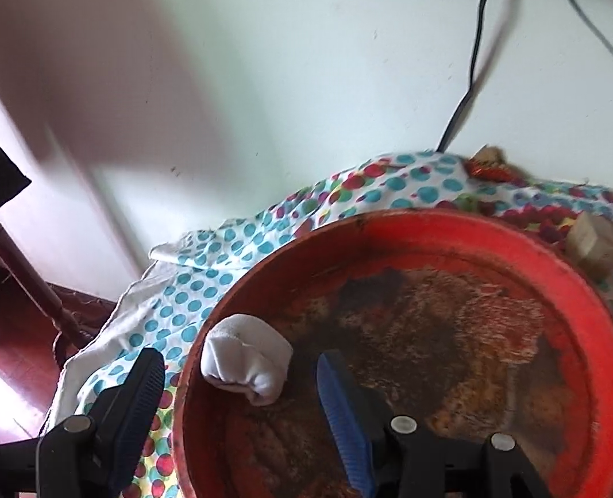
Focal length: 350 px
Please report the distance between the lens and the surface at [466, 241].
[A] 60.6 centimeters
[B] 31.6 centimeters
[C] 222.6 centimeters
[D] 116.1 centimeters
B
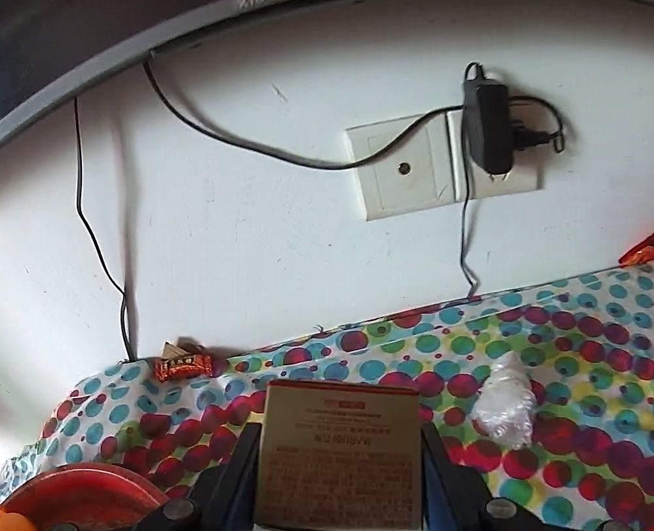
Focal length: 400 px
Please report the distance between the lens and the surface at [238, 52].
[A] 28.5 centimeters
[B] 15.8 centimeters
A
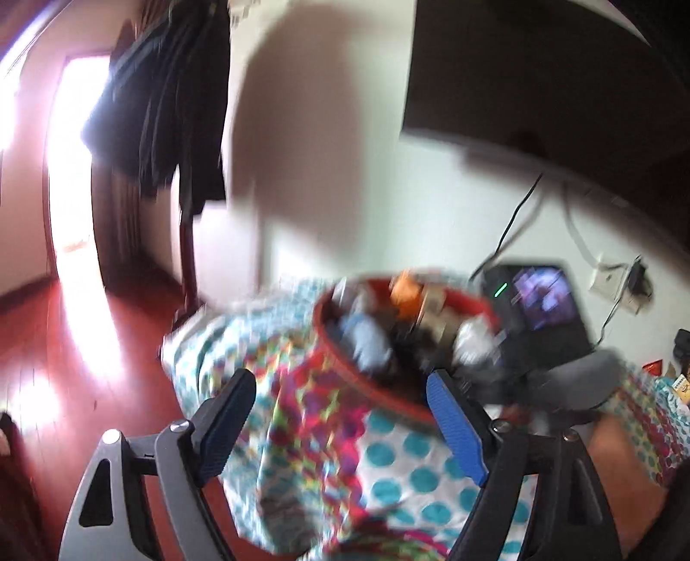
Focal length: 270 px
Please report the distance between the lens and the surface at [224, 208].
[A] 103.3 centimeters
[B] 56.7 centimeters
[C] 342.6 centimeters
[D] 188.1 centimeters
A
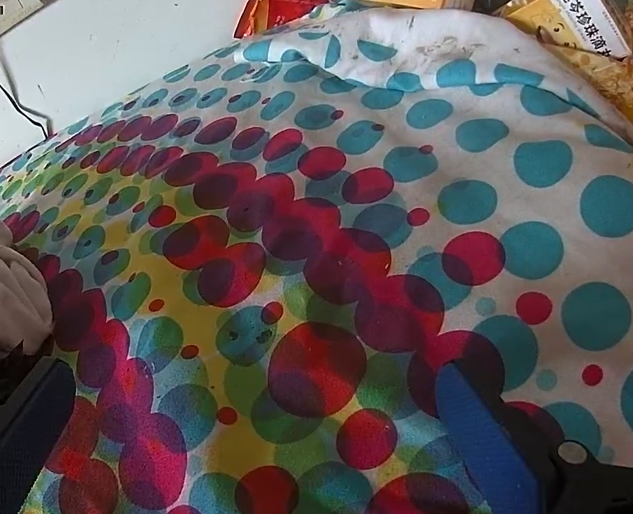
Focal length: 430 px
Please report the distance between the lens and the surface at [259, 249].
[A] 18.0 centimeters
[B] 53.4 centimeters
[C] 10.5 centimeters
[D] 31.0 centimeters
A
